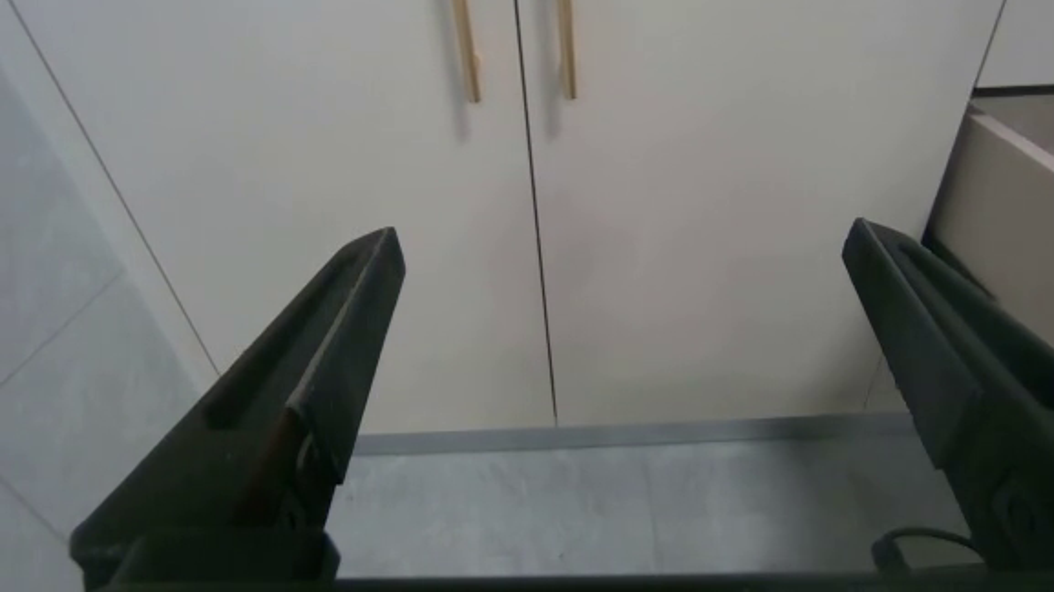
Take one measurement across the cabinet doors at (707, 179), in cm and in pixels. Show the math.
Physical size: about 35.3 cm
Endpoints: (536, 179), (939, 179)
Apparent size = 939 - 536 = 403 px
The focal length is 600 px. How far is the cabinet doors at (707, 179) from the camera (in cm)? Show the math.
Depth = focal length * physical size / apparent size = 600 * 35.3 / 403 = 52.6 cm
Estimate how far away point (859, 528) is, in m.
0.687
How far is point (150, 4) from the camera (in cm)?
41.7
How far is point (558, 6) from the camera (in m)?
0.427
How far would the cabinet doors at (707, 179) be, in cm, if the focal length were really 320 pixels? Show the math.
Depth = focal length * physical size / apparent size = 320 * 35.3 / 403 = 28.0 cm
